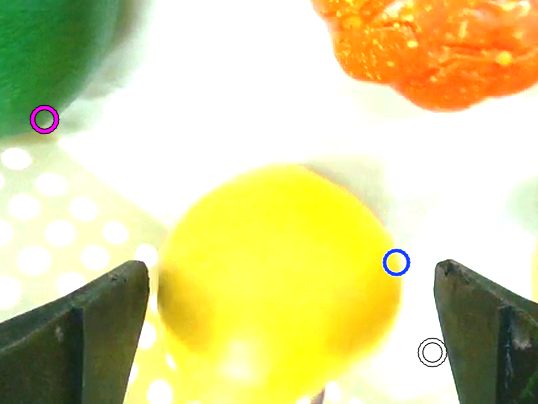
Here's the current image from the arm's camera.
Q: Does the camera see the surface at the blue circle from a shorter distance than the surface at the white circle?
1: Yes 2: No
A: 1
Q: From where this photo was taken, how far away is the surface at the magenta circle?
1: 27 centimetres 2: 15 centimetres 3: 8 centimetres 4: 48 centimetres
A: 2
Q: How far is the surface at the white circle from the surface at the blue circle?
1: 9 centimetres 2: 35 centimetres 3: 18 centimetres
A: 1
